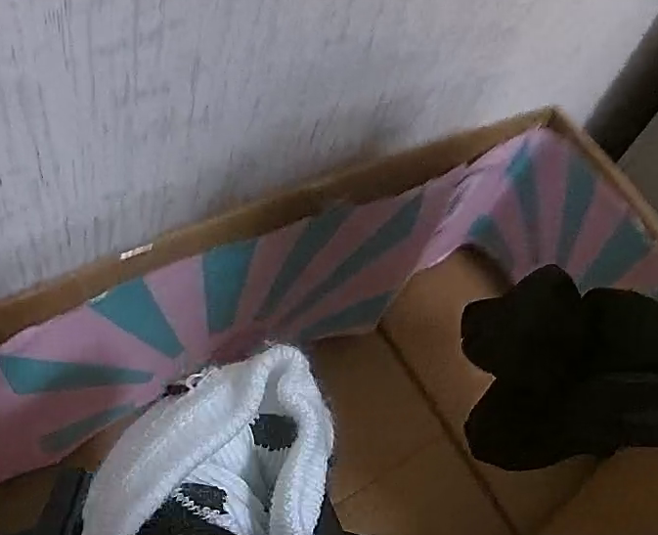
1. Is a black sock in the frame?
yep
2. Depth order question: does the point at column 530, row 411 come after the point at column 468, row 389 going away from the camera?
nope
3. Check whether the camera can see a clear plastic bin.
nope
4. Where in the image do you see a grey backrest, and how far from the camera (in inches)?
not in this picture
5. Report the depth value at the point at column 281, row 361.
4.6 inches
